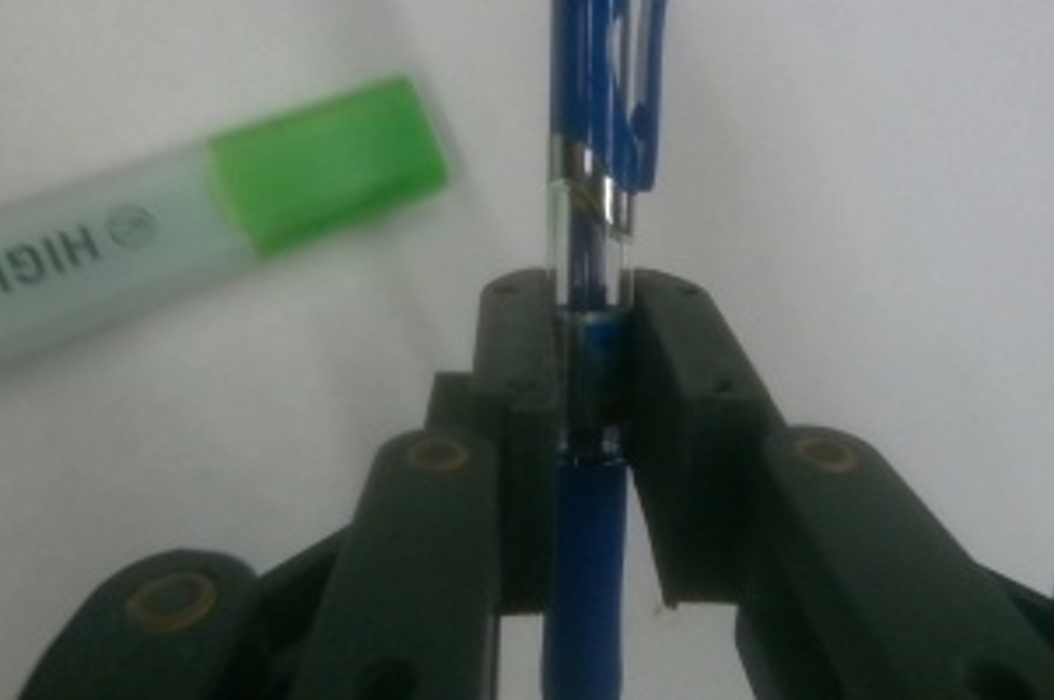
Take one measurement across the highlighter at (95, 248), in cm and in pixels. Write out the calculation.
Physical span ≈ 2.4 cm
Endpoints: (74, 184), (118, 317)
Apparent span = sqrt((118 - 74)^2 + (317 - 184)^2) = 140 px
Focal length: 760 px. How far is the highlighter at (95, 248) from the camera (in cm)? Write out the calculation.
Distance from the camera = focal length * physical span / apparent span = 760 * 2.4 / 140 = 13.0 cm
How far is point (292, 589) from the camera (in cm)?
6.1
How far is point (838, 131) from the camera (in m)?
0.193
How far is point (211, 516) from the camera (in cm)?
14.3
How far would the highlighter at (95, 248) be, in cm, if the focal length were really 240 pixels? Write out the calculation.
Distance from the camera = focal length * physical span / apparent span = 240 * 2.4 / 140 = 4.1 cm
